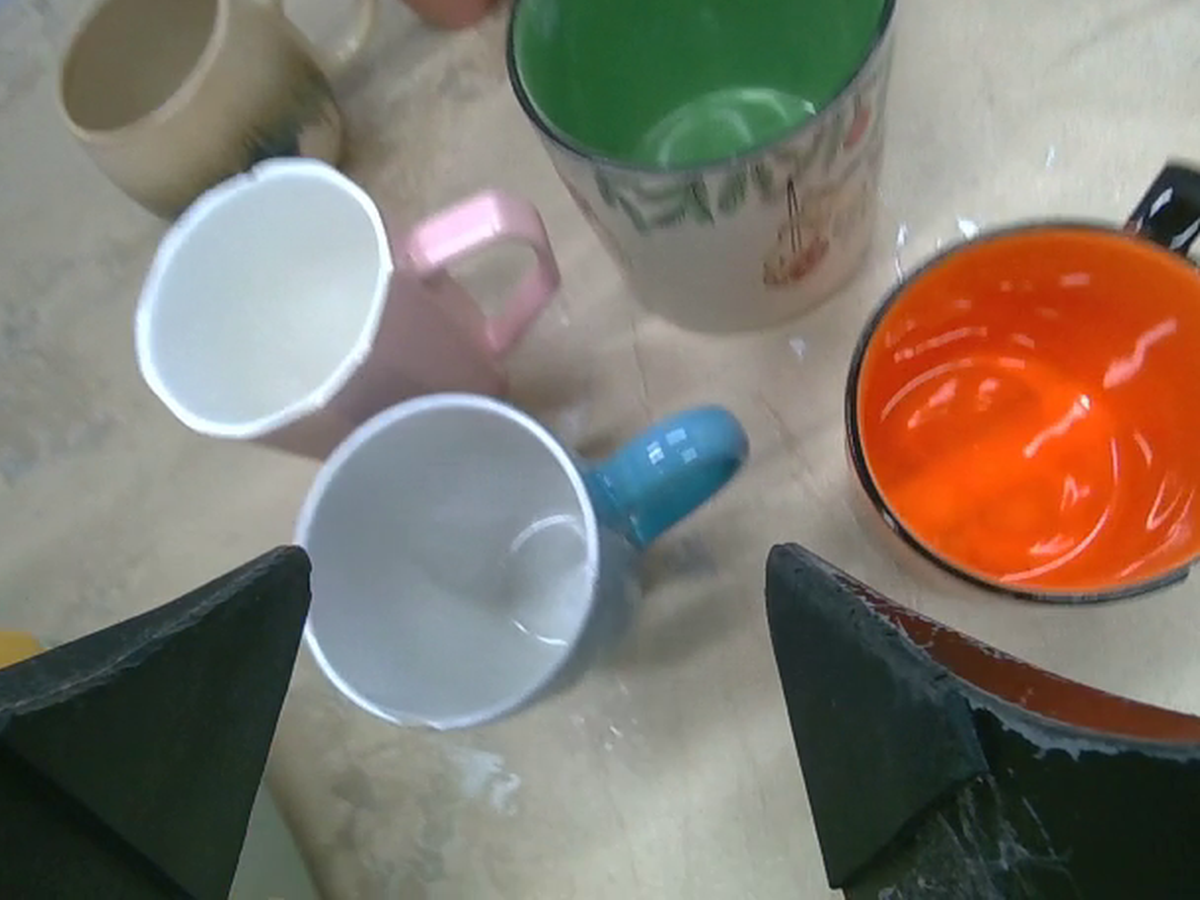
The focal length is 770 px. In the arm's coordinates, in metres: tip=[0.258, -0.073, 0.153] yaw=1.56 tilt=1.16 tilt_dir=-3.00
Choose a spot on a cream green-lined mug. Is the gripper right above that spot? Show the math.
Cream green-lined mug: pixel (701, 91)
Spot straight below the gripper: (594, 582)
Gap right in the image ≈ 0.023 m
Gap up in the image ≈ 0.196 m
Image right, in the arm's axes = (cos(yaw), sin(yaw)) = (cos(1.56), sin(1.56)) = (0.011, 1.000)
Image up, in the arm's axes = (-sin(yaw), cos(yaw)) = (-1.000, 0.011)
Move = gap right × image right + gap up × image up = 0.023 × (0.011, 1.000) + 0.196 × (-1.000, 0.011) = (-0.196, 0.025) m
Goal = tip + move = (0.258, -0.073) + (-0.196, 0.025) = (0.062, -0.048) m
Distance to move = √((-0.196)² + 0.025²) = 0.198 m
Lined up (within 0.02 m)? 0.198 ≥ 0.02, so no
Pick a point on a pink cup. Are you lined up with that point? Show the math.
Pink cup: pixel (285, 326)
Spot straight below the gripper: (594, 582)
Gap right in the image ≈ -0.117 m
Gap up in the image ≈ 0.093 m
Image right, in the arm's axes = (cos(yaw), sin(yaw)) = (cos(1.56), sin(1.56)) = (0.011, 1.000)
Image up, in the arm's axes = (-sin(yaw), cos(yaw)) = (-1.000, 0.011)
Move = gap right × image right + gap up × image up = -0.117 × (0.011, 1.000) + 0.093 × (-1.000, 0.011) = (-0.094, -0.116) m
Goal = tip + move = (0.258, -0.073) + (-0.094, -0.116) = (0.164, -0.189) m
Distance to move = √((-0.094)² + (-0.116)²) = 0.149 m
Lined up (within 0.02 m)? 0.149 ≥ 0.02, so no
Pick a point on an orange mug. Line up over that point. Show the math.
Orange mug: pixel (1023, 401)
Spot straight below the gripper: (594, 582)
Gap right in the image ≈ 0.116 m
Gap up in the image ≈ 0.060 m
Image right, in the arm's axes = (cos(yaw), sin(yaw)) = (cos(1.56), sin(1.56)) = (0.011, 1.000)
Image up, in the arm's axes = (-sin(yaw), cos(yaw)) = (-1.000, 0.011)
Move = gap right × image right + gap up × image up = 0.116 × (0.011, 1.000) + 0.060 × (-1.000, 0.011) = (-0.059, 0.117) m
Goal = tip + move = (0.258, -0.073) + (-0.059, 0.117) = (0.199, 0.044) m
Distance to move = √((-0.059)² + 0.117²) = 0.131 m
Lined up to begin with (within 0.02 m)? 0.131 ≥ 0.02, so no
